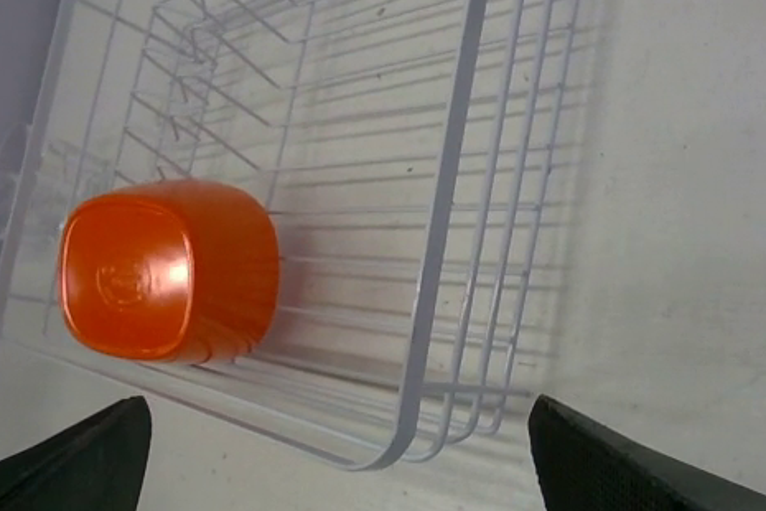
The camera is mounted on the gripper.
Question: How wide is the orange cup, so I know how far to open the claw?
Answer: ~117 mm

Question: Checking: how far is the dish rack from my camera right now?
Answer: ~406 mm

